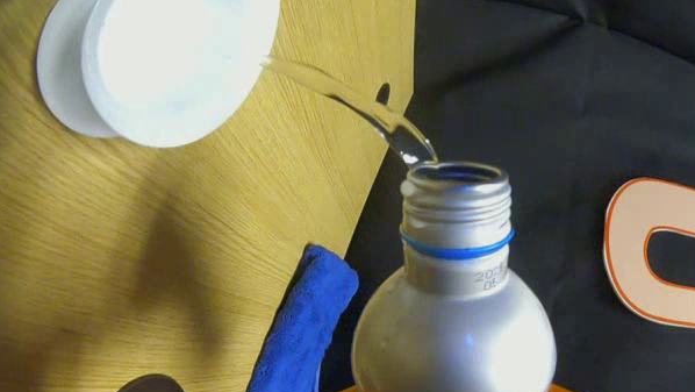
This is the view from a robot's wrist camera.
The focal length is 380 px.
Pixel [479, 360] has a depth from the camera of 0.073 m.
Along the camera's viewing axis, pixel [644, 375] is 0.298 m out.
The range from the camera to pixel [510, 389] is 0.072 m.
